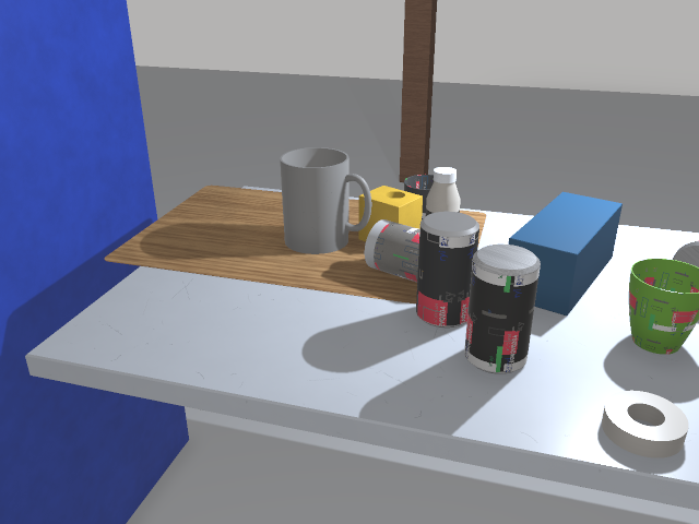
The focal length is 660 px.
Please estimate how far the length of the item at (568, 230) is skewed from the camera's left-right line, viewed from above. 55°
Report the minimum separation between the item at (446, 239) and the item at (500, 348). 1.3 inches
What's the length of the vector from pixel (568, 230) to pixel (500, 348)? 8.8 inches
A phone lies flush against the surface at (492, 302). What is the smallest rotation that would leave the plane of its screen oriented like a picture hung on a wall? 0°
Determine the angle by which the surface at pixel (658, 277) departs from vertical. 7°
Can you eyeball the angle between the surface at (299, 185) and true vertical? 0°
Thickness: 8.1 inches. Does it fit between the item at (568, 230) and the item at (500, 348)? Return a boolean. false
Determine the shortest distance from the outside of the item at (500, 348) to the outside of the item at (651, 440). 3.7 inches
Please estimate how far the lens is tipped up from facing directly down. 64°
